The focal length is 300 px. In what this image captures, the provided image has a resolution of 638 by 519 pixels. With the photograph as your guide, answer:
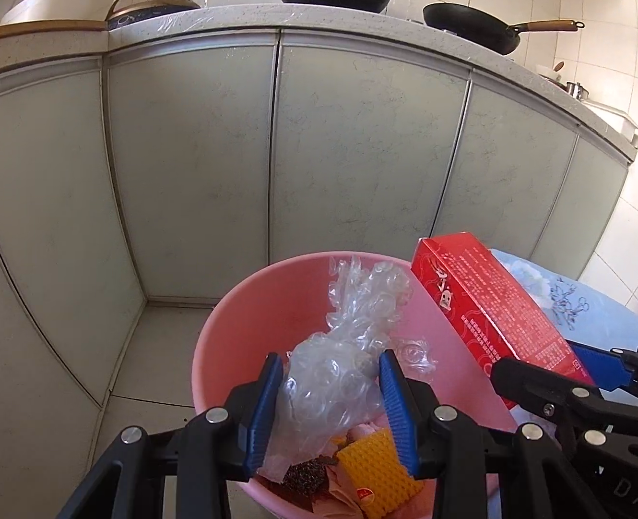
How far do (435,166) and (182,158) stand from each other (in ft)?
1.801

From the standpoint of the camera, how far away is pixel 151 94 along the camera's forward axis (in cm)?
46.3

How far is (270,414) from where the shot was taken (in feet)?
0.289

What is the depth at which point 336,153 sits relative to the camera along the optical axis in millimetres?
582

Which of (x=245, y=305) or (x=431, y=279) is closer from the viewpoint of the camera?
(x=431, y=279)

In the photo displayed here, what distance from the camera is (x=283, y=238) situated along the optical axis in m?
0.691

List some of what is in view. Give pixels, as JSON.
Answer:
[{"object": "speckled countertop", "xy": [238, 14]}]

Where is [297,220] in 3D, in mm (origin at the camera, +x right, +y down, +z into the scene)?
(-48, -88, 666)

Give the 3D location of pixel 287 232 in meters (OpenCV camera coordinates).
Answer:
(-0.073, -0.063, 0.683)

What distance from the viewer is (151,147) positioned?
529 mm

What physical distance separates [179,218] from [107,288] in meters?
0.241

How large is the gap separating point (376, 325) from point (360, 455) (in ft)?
0.542

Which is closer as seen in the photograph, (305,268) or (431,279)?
(431,279)

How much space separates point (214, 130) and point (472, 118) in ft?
1.783

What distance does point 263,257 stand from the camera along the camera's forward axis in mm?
718

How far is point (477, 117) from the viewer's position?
1.750ft

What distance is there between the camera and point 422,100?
1.692ft

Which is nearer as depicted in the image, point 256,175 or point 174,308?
point 256,175
